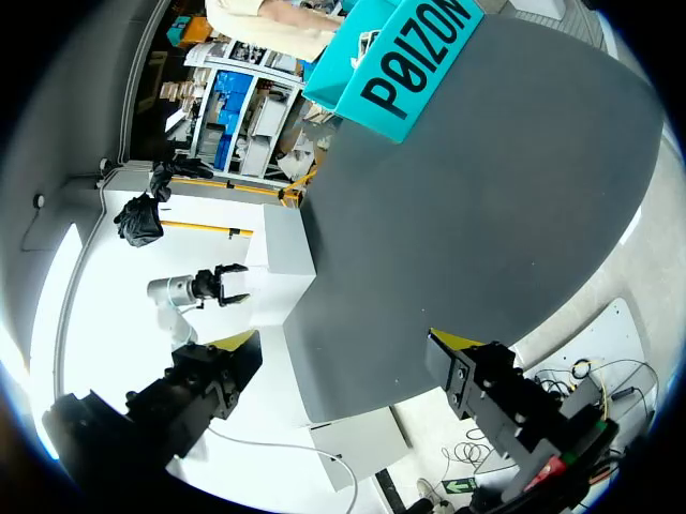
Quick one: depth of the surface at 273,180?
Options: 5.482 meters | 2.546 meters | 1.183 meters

2.546 meters

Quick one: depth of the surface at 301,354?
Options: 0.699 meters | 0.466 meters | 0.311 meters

0.699 meters

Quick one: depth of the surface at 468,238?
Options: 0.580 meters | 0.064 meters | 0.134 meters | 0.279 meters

0.279 meters

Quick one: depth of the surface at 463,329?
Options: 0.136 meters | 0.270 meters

0.270 meters

